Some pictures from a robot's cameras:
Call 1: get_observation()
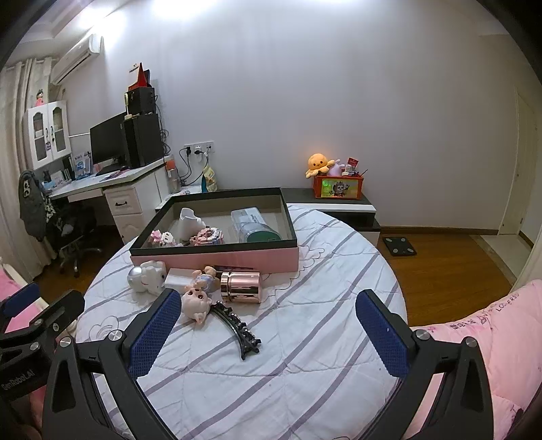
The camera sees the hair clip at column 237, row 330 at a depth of 227 millimetres.
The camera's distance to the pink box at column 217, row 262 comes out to 310 millimetres.
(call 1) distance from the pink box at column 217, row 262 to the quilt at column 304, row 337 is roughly 168 millimetres
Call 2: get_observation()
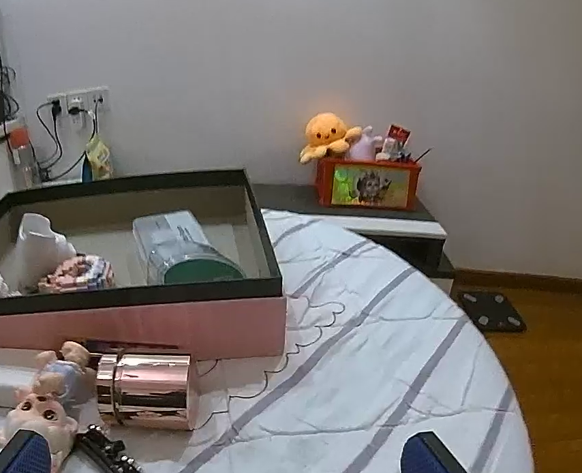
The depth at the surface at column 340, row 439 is 212 millimetres.
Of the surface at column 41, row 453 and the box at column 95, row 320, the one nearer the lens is the surface at column 41, row 453.
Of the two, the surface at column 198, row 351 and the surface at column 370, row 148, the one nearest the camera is the surface at column 198, row 351.
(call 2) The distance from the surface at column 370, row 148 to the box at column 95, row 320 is 1212 millimetres.
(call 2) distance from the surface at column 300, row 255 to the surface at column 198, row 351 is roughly 162 millimetres
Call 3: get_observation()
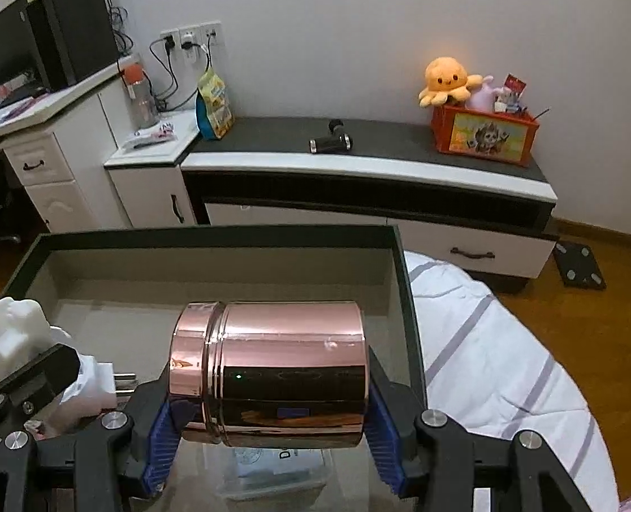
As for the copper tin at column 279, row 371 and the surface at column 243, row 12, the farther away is the surface at column 243, row 12.
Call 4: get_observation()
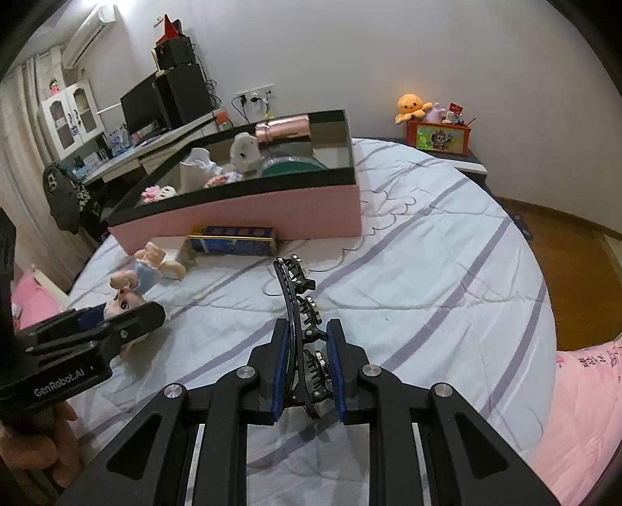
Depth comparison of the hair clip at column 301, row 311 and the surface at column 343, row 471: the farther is the hair clip at column 301, row 311.
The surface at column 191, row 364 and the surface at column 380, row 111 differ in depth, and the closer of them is the surface at column 191, row 364.
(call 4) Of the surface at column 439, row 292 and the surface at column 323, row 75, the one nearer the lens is the surface at column 439, row 292.
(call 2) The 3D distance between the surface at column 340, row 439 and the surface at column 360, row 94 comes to 1391 millimetres.
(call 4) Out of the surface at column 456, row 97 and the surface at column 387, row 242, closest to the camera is the surface at column 387, row 242.
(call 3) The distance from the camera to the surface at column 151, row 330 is 224 millimetres.
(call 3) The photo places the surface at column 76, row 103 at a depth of 844 millimetres.
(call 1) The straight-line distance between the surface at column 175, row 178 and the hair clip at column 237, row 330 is 1507 millimetres.
